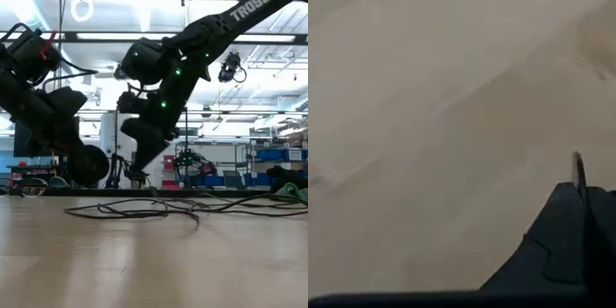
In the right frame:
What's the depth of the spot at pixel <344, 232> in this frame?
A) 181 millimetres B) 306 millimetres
A
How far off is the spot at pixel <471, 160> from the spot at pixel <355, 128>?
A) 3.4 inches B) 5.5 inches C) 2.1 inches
C
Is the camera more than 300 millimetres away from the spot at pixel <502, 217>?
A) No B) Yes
A
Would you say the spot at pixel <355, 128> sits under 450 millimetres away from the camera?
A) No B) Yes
B
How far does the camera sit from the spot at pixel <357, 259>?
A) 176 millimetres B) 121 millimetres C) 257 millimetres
A
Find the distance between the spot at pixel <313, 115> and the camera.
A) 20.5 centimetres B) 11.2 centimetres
A
